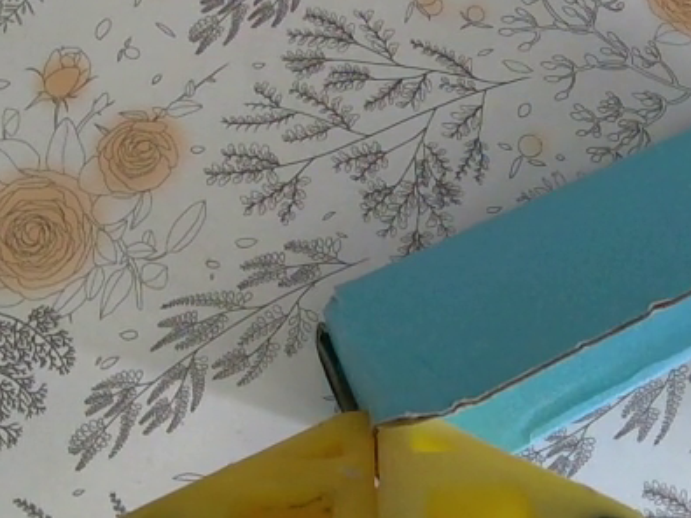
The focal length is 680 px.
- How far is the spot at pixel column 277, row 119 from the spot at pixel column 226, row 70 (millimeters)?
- 26 mm
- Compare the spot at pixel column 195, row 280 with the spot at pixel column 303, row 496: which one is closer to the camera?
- the spot at pixel column 303, row 496
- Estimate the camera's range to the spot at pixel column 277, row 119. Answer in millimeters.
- 239 mm
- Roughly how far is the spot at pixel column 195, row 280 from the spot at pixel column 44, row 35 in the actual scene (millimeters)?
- 104 mm
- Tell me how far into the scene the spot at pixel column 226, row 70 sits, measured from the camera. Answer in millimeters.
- 240 mm
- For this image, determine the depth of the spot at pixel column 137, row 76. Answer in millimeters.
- 238 mm
